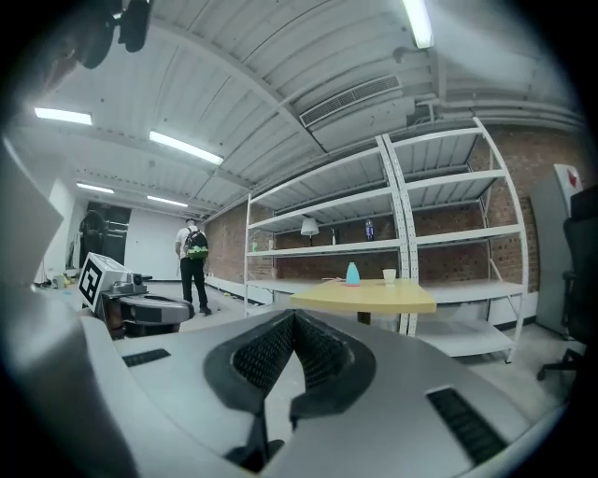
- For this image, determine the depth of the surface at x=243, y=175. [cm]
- Estimated at 302.5 centimeters.
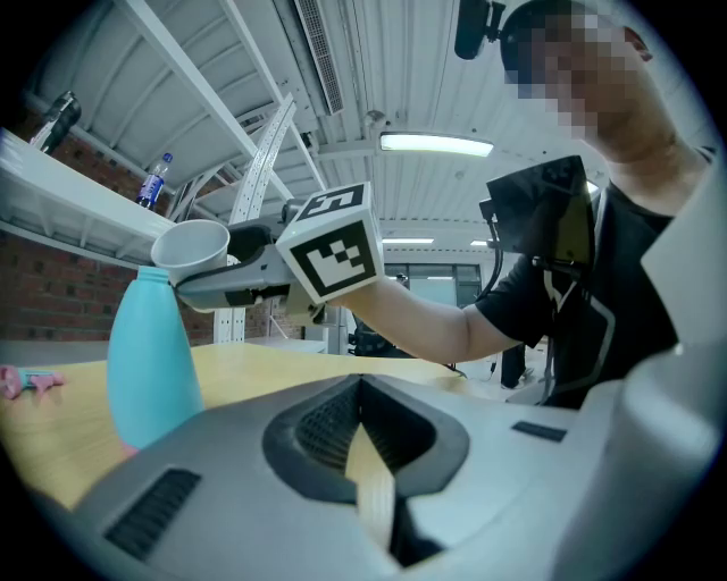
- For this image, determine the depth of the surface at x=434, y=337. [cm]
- Estimated at 24.0 centimeters.
